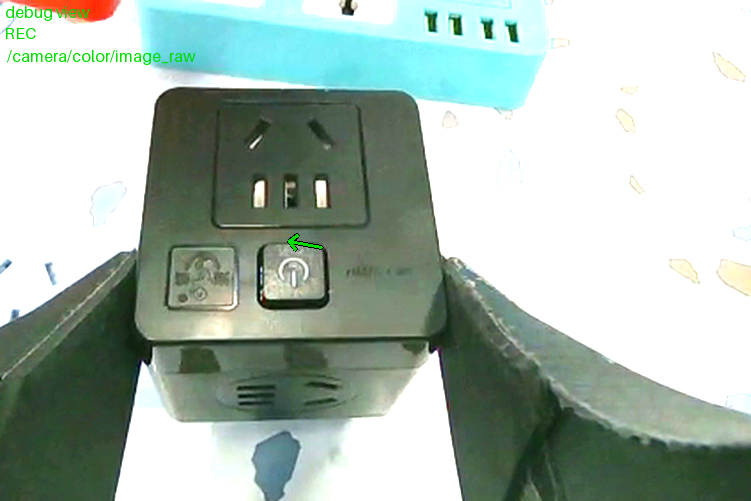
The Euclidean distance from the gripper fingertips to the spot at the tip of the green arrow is 1.7 centimetres.
